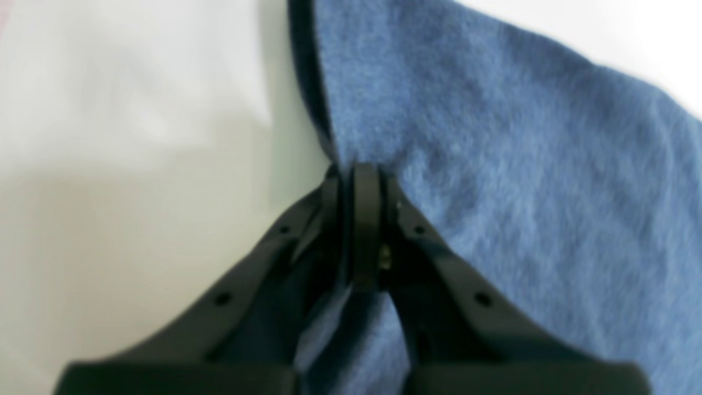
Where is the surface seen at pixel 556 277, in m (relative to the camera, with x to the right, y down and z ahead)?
(0.097, 0.037, 0.143)

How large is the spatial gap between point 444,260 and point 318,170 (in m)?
0.067

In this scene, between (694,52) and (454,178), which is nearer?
(454,178)

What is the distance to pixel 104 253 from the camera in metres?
0.100

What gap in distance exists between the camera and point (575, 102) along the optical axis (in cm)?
15.6

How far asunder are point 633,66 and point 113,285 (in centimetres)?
28.4

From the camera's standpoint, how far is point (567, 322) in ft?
0.471

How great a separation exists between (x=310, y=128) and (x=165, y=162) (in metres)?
0.055

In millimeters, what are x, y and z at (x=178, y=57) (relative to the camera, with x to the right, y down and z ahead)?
(-67, -54, 112)

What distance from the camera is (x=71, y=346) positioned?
0.314 ft

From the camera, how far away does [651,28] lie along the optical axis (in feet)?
0.612

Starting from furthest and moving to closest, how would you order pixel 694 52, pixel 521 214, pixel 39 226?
pixel 694 52 > pixel 521 214 > pixel 39 226

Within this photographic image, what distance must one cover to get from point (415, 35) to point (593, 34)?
120mm

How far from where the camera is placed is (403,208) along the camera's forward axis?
96mm

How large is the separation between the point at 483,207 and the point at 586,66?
10.0 cm

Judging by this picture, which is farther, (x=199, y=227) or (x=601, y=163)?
(x=601, y=163)

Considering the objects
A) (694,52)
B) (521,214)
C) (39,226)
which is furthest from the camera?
(694,52)

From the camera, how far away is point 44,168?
0.097 meters

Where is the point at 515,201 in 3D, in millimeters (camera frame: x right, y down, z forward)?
(74, 0, 140)

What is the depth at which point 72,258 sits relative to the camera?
0.319 feet

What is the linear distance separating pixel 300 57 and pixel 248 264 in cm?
9.1

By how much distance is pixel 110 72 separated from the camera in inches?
4.13

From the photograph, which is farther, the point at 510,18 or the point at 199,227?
the point at 510,18
